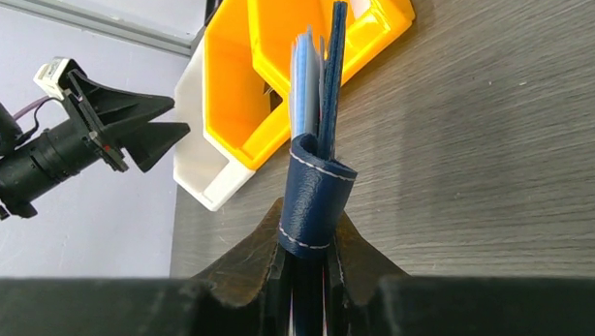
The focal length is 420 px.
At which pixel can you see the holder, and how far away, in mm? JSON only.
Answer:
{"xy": [320, 95], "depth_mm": 114}

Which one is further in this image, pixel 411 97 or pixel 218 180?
pixel 218 180

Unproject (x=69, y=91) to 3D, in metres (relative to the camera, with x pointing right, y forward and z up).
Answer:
(-0.259, 0.486, 0.087)

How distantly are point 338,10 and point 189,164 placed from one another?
18.13 inches

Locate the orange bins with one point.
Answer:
[292,38]

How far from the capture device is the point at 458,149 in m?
0.26

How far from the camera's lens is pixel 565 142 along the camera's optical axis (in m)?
0.21

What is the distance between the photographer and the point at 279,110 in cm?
38.6

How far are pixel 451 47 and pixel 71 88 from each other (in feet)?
1.38

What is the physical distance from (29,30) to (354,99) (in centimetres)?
70.3

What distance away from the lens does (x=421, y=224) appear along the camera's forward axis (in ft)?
0.93

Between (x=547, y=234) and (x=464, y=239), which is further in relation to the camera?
(x=464, y=239)

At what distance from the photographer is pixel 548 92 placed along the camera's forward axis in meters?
0.22

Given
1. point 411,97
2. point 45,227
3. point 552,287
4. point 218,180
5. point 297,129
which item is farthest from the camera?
point 45,227

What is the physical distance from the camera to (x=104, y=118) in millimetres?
460

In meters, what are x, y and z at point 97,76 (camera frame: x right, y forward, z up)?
(-0.388, 0.827, 0.177)

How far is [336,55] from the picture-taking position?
0.363 ft

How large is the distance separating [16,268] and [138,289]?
831 mm

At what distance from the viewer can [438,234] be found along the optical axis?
268mm
